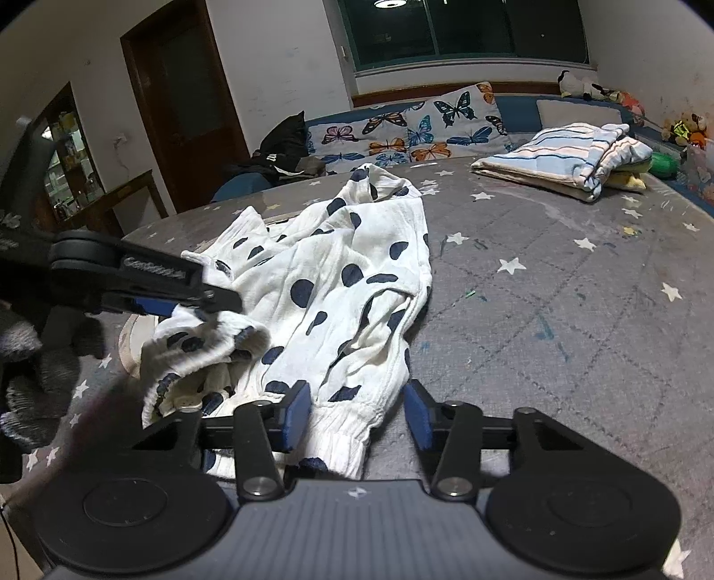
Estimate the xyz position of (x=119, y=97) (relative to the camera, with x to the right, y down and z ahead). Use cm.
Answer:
(-201.4, -179.2, 184.2)

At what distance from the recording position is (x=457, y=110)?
1.57 meters

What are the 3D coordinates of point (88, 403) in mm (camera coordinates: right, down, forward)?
(-245, 87, 220)

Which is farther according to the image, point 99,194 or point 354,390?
point 99,194

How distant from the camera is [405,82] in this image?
2.08m

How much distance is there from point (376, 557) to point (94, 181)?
3619 millimetres

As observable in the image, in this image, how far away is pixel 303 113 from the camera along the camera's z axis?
178.5 cm

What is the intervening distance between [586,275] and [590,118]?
2.01 m

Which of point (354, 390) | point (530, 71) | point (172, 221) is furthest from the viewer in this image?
point (530, 71)

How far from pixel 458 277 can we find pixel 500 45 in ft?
9.55

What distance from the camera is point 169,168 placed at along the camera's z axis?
7.510 feet

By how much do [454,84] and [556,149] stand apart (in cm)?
216.9

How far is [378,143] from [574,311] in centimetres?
180.6

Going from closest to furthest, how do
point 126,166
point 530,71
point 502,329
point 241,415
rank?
point 241,415
point 502,329
point 530,71
point 126,166

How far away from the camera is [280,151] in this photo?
181.4 cm

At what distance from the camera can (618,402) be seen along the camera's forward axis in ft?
0.42

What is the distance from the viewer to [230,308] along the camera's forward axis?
0.636 ft

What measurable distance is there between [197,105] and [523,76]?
2561 millimetres

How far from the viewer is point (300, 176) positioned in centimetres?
157.9

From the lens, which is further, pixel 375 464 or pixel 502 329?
pixel 502 329

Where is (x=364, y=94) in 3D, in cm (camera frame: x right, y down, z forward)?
(6.1, -164.0, 216.4)

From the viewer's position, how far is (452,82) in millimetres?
1984

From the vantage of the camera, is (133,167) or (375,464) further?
(133,167)
